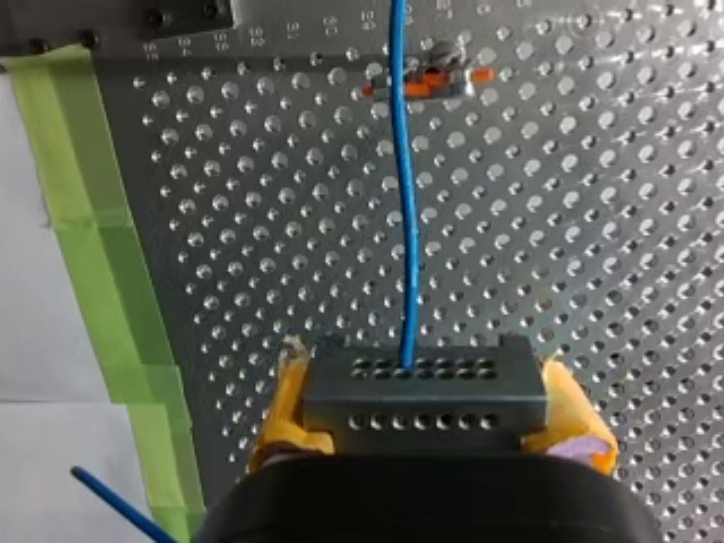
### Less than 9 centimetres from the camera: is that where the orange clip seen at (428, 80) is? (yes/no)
No.

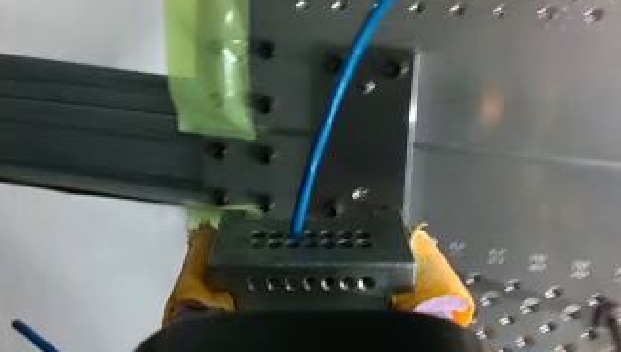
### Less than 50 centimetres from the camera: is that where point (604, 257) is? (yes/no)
Yes.

